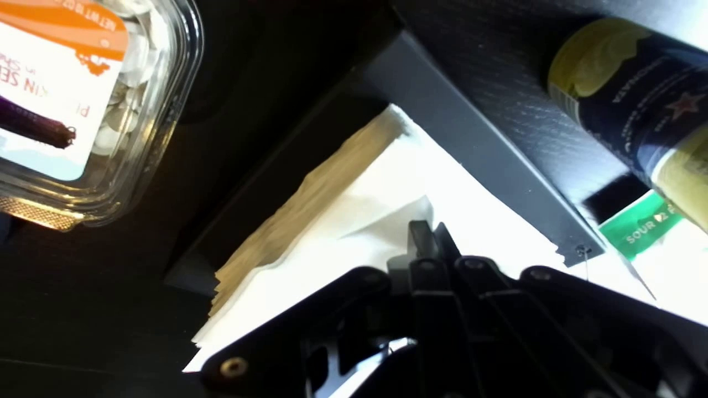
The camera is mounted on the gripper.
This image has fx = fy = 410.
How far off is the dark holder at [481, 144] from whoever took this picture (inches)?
9.2 in
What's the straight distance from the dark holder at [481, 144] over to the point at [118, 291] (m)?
0.310 m
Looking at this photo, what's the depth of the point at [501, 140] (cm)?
23.1 cm
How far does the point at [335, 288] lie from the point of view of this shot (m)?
0.114 m
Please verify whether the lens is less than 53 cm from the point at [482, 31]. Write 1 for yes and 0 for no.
1
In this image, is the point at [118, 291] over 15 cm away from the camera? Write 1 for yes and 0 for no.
1
